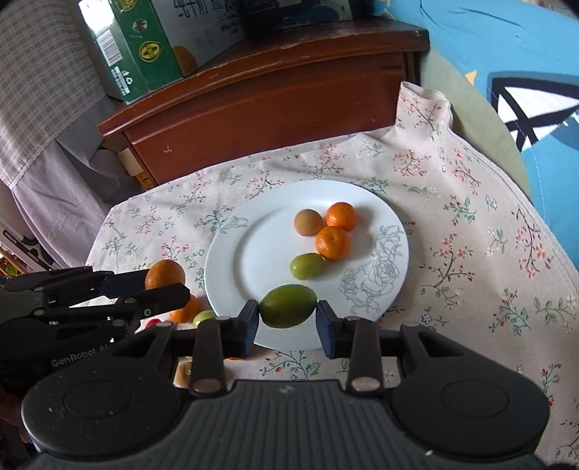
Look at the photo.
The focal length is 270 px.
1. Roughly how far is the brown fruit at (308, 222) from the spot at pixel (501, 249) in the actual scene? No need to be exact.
About 8 in apart.
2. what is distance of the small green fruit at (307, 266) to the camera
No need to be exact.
9 in, roughly.
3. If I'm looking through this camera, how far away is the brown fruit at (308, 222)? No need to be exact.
11 in or so.
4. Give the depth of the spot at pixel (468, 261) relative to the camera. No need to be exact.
Roughly 9 in.
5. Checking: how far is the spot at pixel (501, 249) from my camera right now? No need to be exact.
7 in from the camera.
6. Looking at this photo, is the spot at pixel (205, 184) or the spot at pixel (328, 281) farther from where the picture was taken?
It's the spot at pixel (205, 184).
